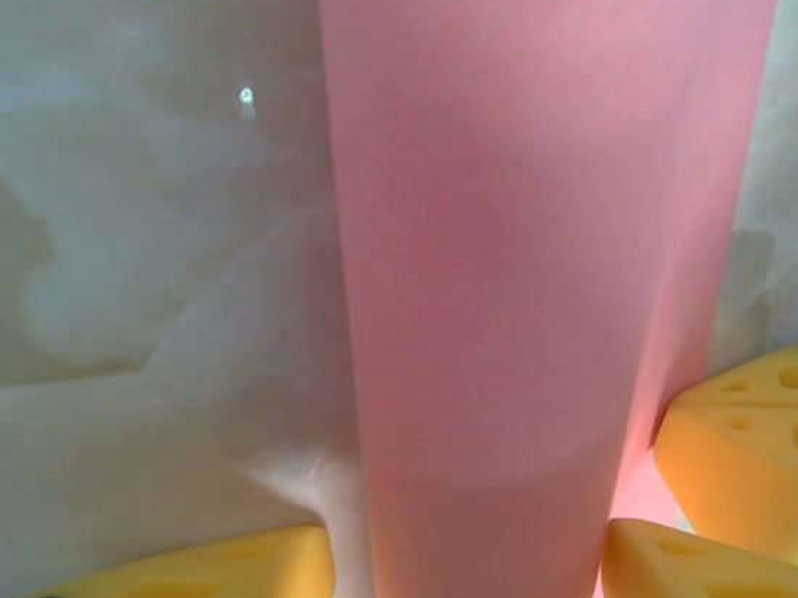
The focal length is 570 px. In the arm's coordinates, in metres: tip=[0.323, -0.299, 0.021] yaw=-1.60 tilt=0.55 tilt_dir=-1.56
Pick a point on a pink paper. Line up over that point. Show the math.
Pink paper: pixel (540, 137)
Going straight down, the gripper lands at: (459, 542)
Offset right in the image ≈ 0.011 m
Offset up in the image ≈ 0.062 m
Image right, in the arm's axes = (cos(yaw), sin(yaw)) = (cos(-1.60), sin(-1.60)) = (-0.029, -1.000)
Image up, in the arm's axes = (-sin(yaw), cos(yaw)) = (1.000, -0.029)
Move = offset right × image right + offset up × image up = 0.011 × (-0.029, -1.000) + 0.062 × (1.000, -0.029) = (0.062, -0.013) m
Goal = tip + move = (0.323, -0.299) + (0.062, -0.013) = (0.385, -0.312) m
Distance to move = √(0.062² + (-0.013)²) = 0.063 m
Lined up to begin with (within 0.02 m)? 0.063 ≥ 0.02, so no
